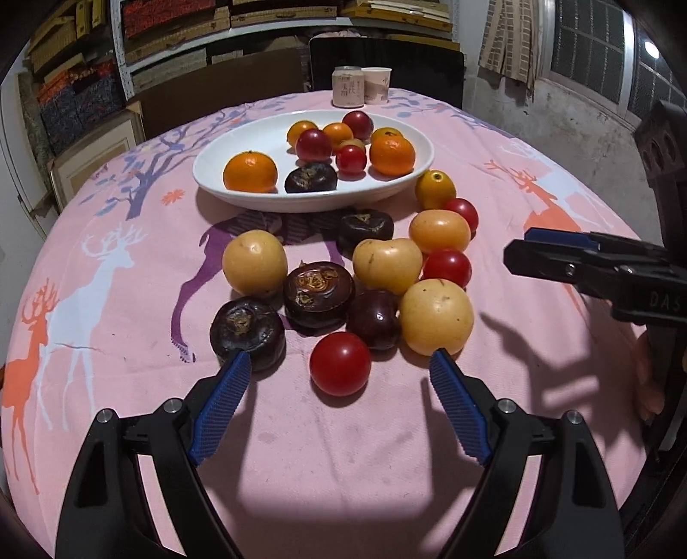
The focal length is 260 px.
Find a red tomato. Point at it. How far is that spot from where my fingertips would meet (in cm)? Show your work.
Where the fingertips would meet: pixel (338, 352), depth ≈ 13.1 cm
Red tomato: pixel (339, 360), depth ≈ 11.2 cm
Ahead = object depth − fingertip depth = 11.2 − 13.1 = -1.9 cm
Right of the fingertips ≈ 0.0 cm
Down from the fingertips ≈ -0.1 cm
Straight-line distance = √(ahead² + right² + down²) = √((-1.9)² + 0.0² + (-0.1)²) = 1.9 cm
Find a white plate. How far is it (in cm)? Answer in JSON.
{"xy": [265, 134], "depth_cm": 31.2}
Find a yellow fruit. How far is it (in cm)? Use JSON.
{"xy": [435, 189], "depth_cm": 19.7}
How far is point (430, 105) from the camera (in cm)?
46.4
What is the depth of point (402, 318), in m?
0.131
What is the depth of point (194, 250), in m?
0.195
